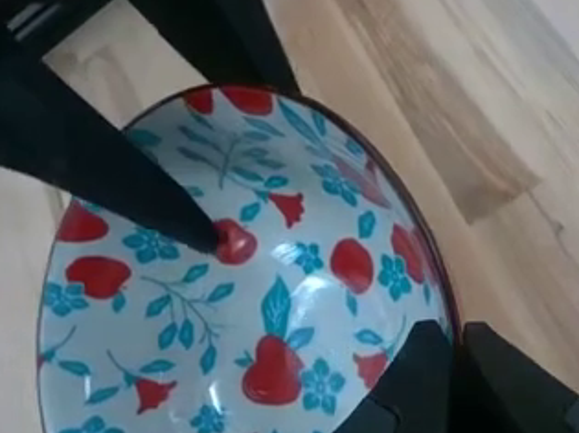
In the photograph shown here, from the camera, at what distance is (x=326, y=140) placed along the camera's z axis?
0.129 metres

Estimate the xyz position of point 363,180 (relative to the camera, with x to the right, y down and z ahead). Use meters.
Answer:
(0.017, -0.008, 0.133)

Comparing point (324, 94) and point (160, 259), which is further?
point (324, 94)

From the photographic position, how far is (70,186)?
0.138m

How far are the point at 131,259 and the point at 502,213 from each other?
0.576 feet

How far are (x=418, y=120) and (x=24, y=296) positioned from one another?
0.279 metres

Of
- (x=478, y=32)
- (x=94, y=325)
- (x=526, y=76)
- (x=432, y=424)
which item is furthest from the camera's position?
(x=478, y=32)

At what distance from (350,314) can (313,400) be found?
0.093 feet

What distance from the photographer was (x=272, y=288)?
0.558 feet

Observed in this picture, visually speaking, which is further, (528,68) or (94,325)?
(528,68)

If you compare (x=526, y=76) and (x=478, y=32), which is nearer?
(x=526, y=76)

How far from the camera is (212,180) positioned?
0.159 meters

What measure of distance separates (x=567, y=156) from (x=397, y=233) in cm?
16.8

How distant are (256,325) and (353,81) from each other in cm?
19.9

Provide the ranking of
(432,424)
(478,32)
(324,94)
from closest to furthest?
(432,424), (478,32), (324,94)

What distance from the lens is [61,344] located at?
16.8cm

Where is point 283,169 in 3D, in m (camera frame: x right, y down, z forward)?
(-0.001, -0.012, 0.151)

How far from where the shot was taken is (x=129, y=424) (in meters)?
0.169

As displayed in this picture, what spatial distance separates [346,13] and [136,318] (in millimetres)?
241

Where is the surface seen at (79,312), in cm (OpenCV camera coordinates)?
(-5.5, 2.6, 17.0)

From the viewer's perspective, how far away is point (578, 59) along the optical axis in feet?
0.897

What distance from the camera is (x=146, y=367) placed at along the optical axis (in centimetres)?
17.5

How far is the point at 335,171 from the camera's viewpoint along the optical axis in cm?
14.1
